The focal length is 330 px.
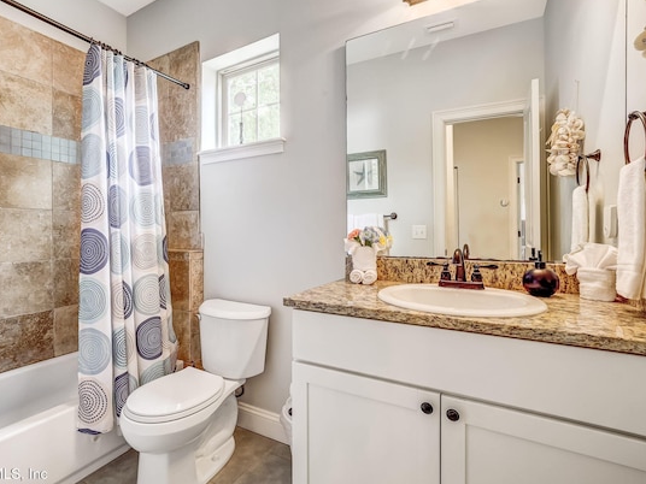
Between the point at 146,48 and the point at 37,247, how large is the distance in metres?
1.52

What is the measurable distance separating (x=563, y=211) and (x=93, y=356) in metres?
2.01

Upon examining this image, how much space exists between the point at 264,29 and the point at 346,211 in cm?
113

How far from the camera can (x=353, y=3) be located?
156 cm

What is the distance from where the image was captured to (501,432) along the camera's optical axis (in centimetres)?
86

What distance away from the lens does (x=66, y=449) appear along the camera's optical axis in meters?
1.37

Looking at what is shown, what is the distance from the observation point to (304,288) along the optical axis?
172 cm

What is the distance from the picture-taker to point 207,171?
199 centimetres

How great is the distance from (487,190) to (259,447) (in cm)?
169

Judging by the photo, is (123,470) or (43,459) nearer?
(43,459)

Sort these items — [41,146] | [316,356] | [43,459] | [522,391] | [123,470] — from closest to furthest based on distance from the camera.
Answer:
[522,391], [316,356], [43,459], [123,470], [41,146]

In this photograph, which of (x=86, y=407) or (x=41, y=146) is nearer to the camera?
(x=86, y=407)

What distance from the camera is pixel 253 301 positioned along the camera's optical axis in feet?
6.10

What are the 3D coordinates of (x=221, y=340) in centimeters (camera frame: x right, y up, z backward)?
(-53, -51, -168)

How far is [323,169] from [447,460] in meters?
1.25

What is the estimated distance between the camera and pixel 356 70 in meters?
1.54

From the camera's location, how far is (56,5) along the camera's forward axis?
6.23ft

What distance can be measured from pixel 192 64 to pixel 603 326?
2332mm

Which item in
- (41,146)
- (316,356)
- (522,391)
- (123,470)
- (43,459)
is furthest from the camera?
(41,146)

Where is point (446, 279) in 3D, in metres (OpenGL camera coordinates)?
(0.47, -0.15, -1.31)

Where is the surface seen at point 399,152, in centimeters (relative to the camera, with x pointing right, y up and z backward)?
(34, 40, -150)

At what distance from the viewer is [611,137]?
1065 millimetres

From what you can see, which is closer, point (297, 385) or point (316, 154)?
point (297, 385)
